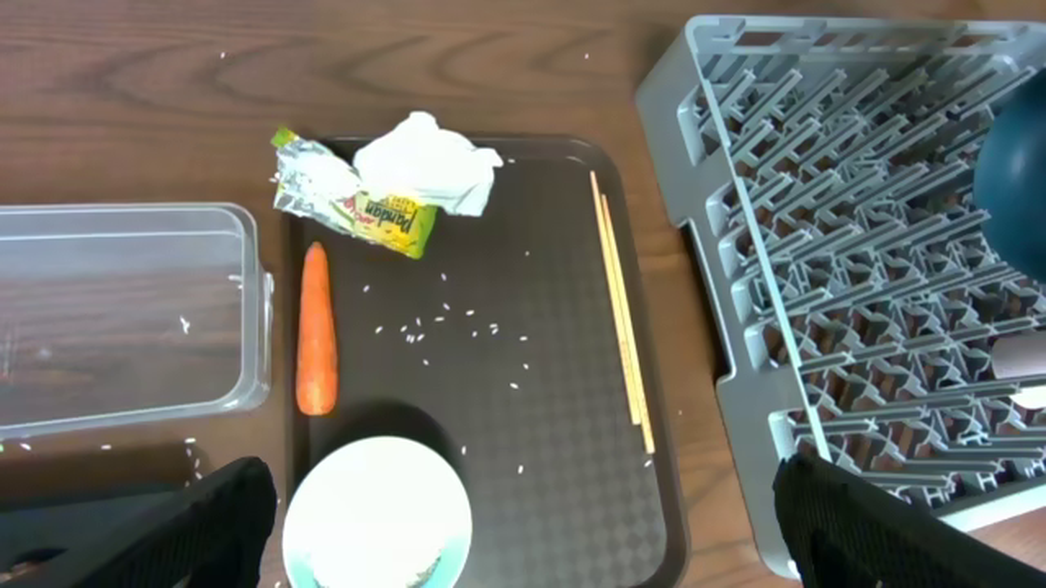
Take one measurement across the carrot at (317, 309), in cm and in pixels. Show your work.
Actual size ≈ 13.7 cm
Edge pixels: (317, 242), (317, 415)
Size in the image = 415 − 242 = 173 px
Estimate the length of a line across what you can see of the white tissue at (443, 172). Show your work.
Actual size ≈ 10.7 cm
Edge pixels: (371, 142), (489, 191)
Size in the image = √((489 − 371)² + (191 − 142)²) = 128 px
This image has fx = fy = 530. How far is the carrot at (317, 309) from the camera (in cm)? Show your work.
Distance from the camera = focal length × actual size ÷ size in the image = 530 × 13.7 ÷ 173 = 42.0 cm
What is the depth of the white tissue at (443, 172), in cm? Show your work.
Distance from the camera = focal length × actual size ÷ size in the image = 530 × 10.7 ÷ 128 = 44.3 cm
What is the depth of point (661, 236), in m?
0.518
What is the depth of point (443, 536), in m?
0.374
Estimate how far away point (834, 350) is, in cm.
50.9
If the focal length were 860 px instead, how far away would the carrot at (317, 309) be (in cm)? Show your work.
Distance from the camera = focal length × actual size ÷ size in the image = 860 × 13.7 ÷ 173 = 68.1 cm
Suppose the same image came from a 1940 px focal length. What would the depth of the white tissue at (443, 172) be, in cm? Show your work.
Distance from the camera = focal length × actual size ÷ size in the image = 1940 × 10.7 ÷ 128 = 162.2 cm
